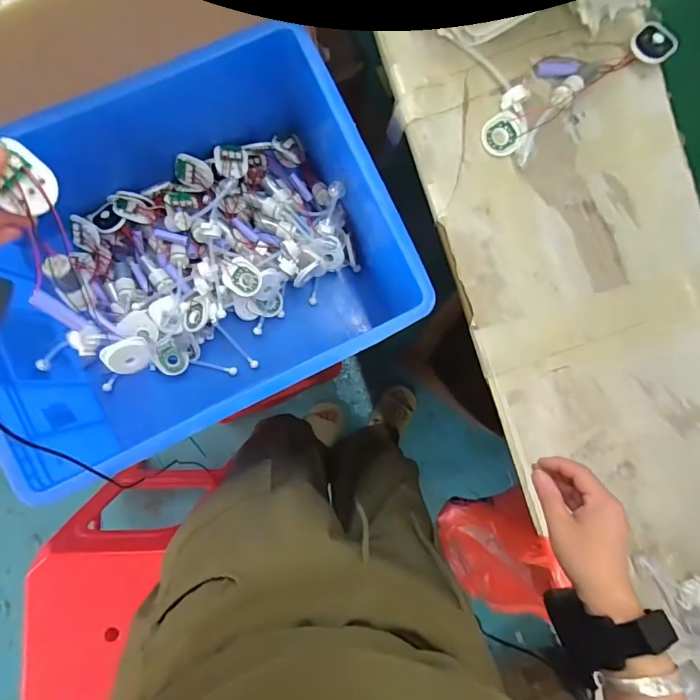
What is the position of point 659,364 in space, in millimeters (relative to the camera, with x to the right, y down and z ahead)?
(412, 19, 571)

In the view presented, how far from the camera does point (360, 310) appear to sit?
0.763 meters

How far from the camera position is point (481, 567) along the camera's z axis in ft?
2.157

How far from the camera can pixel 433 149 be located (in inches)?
20.90

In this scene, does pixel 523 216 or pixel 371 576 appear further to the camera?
pixel 523 216

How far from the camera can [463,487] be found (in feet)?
4.089

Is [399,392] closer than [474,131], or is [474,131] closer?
[474,131]

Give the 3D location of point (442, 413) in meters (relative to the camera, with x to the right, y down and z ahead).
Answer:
(0.275, 0.187, 1.269)

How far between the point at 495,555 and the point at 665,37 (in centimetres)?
73.5

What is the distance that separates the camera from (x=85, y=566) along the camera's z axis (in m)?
0.763

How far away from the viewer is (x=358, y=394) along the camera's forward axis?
4.190 feet

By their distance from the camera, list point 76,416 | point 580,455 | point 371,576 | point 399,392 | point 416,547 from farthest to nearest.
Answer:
1. point 399,392
2. point 76,416
3. point 580,455
4. point 416,547
5. point 371,576

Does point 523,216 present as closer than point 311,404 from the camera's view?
Yes

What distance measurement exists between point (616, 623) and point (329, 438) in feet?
3.064

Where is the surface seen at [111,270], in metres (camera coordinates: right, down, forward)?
(-0.384, -0.128, 0.690)

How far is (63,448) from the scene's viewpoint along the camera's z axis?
0.552 m

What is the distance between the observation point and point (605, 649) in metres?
0.322

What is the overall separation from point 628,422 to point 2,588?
61.29 inches

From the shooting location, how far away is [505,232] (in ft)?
1.794

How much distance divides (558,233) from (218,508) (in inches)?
21.53

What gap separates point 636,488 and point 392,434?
0.703m

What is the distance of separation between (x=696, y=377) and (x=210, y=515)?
65.6cm

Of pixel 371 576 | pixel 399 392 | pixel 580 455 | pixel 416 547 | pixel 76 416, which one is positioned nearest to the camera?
pixel 371 576
